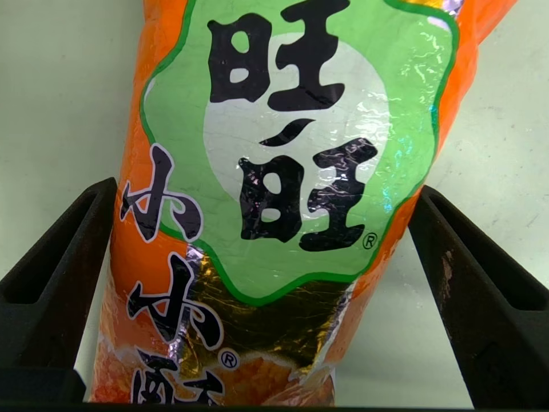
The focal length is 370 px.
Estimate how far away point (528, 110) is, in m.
0.12
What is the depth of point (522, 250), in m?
0.13
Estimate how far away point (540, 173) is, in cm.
12.1
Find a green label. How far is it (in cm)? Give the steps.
Pixel: (293, 93)
Edge pixels: (166, 152), (434, 152)
Size in pixels = 434 - 166 = 268 px
Actual size ≈ 6.0 cm
Distance = focal length × actual size / size in pixels = 370 × 6.0 / 268 = 8.3 cm
